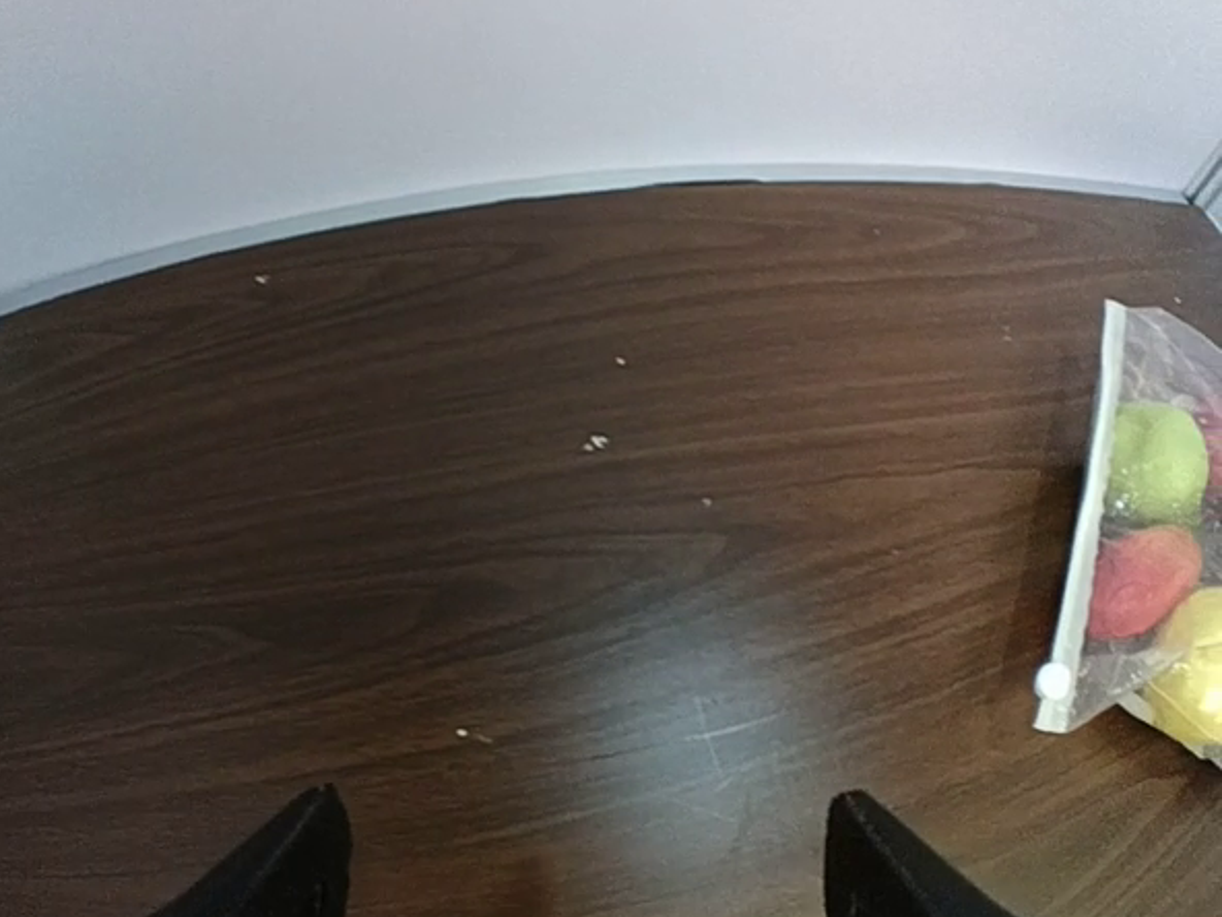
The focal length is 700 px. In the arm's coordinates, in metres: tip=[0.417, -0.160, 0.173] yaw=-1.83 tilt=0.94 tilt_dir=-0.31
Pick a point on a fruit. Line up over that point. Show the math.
Fruit: pixel (1146, 571)
Spot straight below the gripper: (553, 833)
Error right in the picture ≈ 0.270 m
Error up in the picture ≈ 0.085 m
Picture right, in the arm's axes = (cos(yaw), sin(yaw)) = (cos(-1.83), sin(-1.83)) = (-0.256, -0.967)
Picture up, in the arm's axes = (-sin(yaw), cos(yaw)) = (0.967, -0.256)
Move = error right × picture right + error up × picture up = 0.270 × (-0.256, -0.967) + 0.085 × (0.967, -0.256) = (0.013, -0.283) m
Target = tip + move = (0.417, -0.160) + (0.013, -0.283) = (0.430, -0.443) m
Length of the move = √(0.013² + (-0.283)²) = 0.283 m
Already lined up (within 0.02 m)? 0.283 ≥ 0.02, so no
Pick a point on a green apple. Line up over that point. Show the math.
Green apple: pixel (1161, 453)
Spot straight below the gripper: (553, 833)
Error right in the picture ≈ 0.297 m
Error up in the picture ≈ 0.142 m
Picture right, in the arm's axes = (cos(yaw), sin(yaw)) = (cos(-1.83), sin(-1.83)) = (-0.256, -0.967)
Picture up, in the arm's axes = (-sin(yaw), cos(yaw)) = (0.967, -0.256)
Move = error right × picture right + error up × picture up = 0.297 × (-0.256, -0.967) + 0.142 × (0.967, -0.256) = (0.061, -0.324) m
Target = tip + move = (0.417, -0.160) + (0.061, -0.324) = (0.478, -0.484) m
Length of the move = √(0.061² + (-0.324)²) = 0.330 m
Already lined up (within 0.02 m)? 0.330 ≥ 0.02, so no
